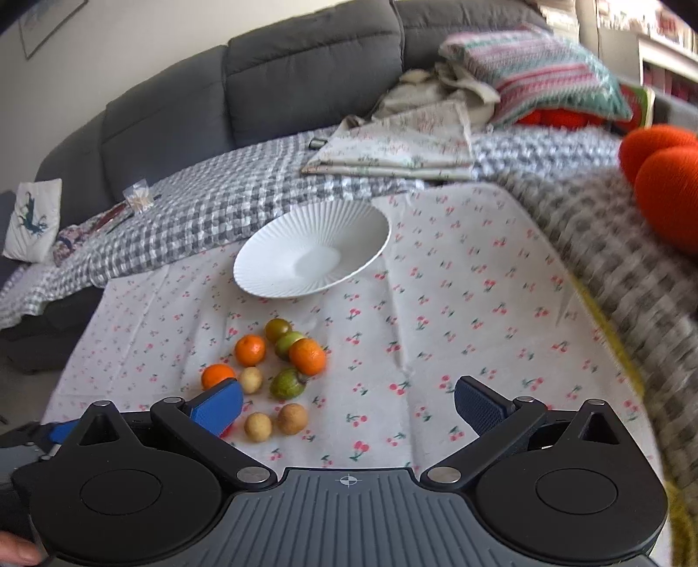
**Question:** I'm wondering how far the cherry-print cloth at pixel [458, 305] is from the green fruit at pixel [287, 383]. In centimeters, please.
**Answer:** roughly 19.0 cm

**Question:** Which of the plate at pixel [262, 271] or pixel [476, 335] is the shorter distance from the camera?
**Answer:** pixel [476, 335]

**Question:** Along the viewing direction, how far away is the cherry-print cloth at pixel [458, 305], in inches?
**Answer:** roughly 13.0 in

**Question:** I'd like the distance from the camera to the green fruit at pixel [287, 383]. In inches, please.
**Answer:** roughly 11.4 in

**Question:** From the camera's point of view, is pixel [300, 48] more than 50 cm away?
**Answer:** yes

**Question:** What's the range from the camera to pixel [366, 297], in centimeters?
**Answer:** roughly 38.0 cm

